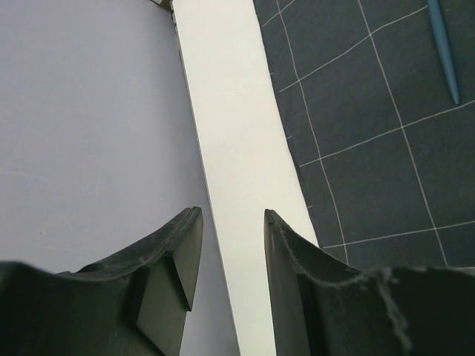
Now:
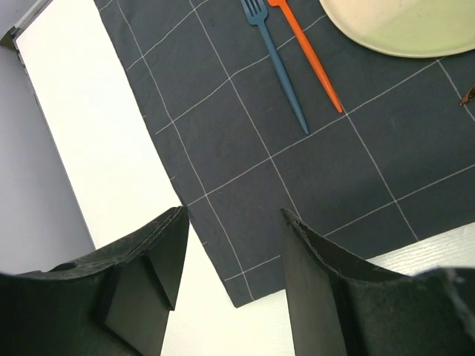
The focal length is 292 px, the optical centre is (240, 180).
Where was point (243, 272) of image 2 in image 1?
[344, 244]
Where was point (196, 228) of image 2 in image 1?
[303, 191]
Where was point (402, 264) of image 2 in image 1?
out of view
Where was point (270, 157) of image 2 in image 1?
[402, 127]
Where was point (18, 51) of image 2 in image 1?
[172, 11]
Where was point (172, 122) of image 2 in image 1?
[298, 80]
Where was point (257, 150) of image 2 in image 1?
[387, 118]
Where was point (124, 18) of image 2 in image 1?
out of view
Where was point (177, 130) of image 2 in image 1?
[302, 90]
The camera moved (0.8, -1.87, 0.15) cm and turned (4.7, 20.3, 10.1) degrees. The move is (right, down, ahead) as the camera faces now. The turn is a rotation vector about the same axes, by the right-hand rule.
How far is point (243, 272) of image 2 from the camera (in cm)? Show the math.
Same point in image 1: (344, 244)
Lens distortion: small
With the camera's turn undone = (344, 244) rotated by (-4.7, -20.3, -10.1) degrees = (249, 255)
Shift in y = 255 - 272 = -17 px
Pixels from centre = 255 - 180 = 75 px
Depth = (focal length * move down - pixels from centre * move ahead) / shift = (292 * (-1.87) - 75 * 0.15) / (-17) = (-546.04 - 11.25) / (-17) = -557.29 / (-17) = 32.8 cm
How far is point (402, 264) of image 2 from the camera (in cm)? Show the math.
Same point in image 1: out of view, so can't triangulate
Depth by eye ~ 26.8 cm
